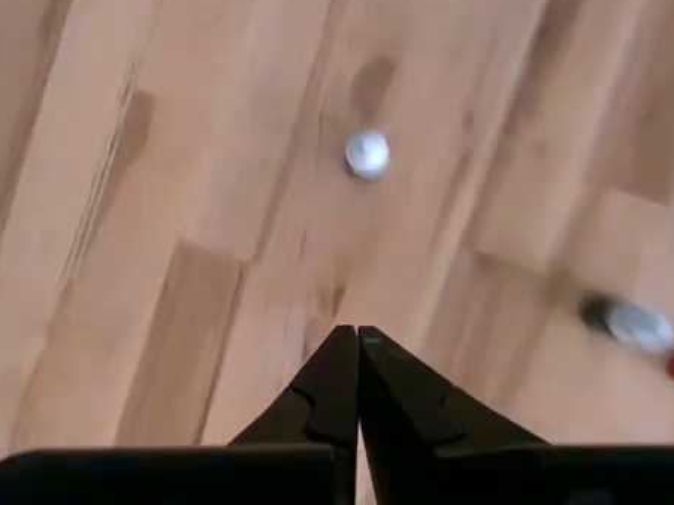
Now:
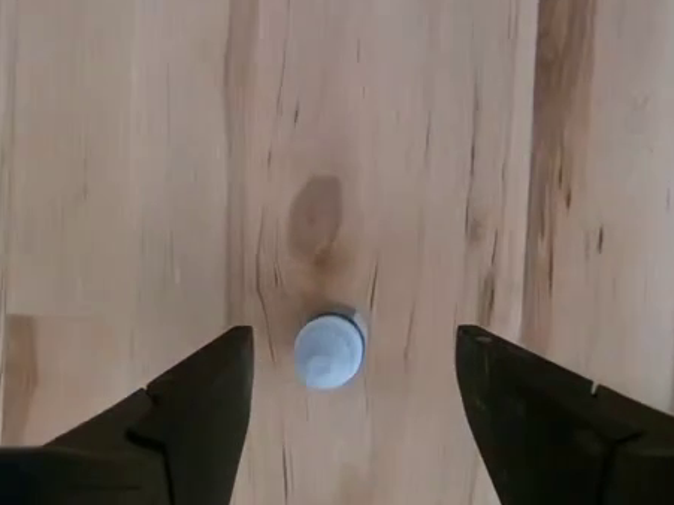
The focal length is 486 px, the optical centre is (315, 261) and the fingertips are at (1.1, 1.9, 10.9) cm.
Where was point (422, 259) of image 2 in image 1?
[432, 129]
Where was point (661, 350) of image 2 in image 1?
[555, 224]
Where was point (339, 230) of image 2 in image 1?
[384, 99]
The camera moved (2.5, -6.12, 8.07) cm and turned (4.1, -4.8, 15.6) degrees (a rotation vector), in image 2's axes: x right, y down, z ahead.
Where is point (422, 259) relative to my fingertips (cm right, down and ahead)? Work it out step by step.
In image 1: (432, 129)
Lens distortion: small
With the camera's turn undone = (432, 129) rotated by (-4.1, 4.8, -15.6) degrees = (437, 131)
Parallax in y = 131 - 259 = -128 px
Pixels from centre = 131 - 261 = -130 px
Depth = (focal length · move down - pixels from centre · move ahead) / parallax = (486 · (-6.12) - (-130) · 8.07) / (-128) = (-2974.32 - (-1049.1)) / (-128) = -1925.22 / (-128) = 15.0 cm
Right of the camera = (x - centre x) · depth / focal length = (422 - 315) · 15.0 / 486 = 3.3 cm
Down from the camera = (y - centre y) · depth / focal length = (259 - 261) · 15.0 / 486 = -0.1 cm
From the fingertips = (right, down, depth) - fingertips = (3.3, -0.1, 15.0) - (1.1, 1.9, 10.9) = (2.2, -2.0, 4.1) cm
Would the fingertips close on that exact spot? no
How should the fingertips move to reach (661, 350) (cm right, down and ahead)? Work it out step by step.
In image 1: (555, 224)
Lens distortion: small
With the camera's turn undone = (555, 224) rotated by (-4.1, 4.8, -15.6) degrees = (590, 186)
Parallax in y = 186 - 350 = -164 px
Pixels from centre = 186 - 261 = -75 px
Depth = (focal length · move down - pixels from centre · move ahead) / parallax = (486 · (-6.12) - (-75) · 8.07) / (-164) = (-2974.32 - (-605.25)) / (-164) = -2369.07 / (-164) = 14.4 cm
Right of the camera ≈ 10.4 cm
Down from the camera ≈ 2.7 cm
From the fingertips = (right, down, depth) - fingertips = (10.4, 2.7, 14.4) - (1.1, 1.9, 10.9) = (9.3, 0.8, 3.5) cm
Would the fingertips close on that exact spot? no
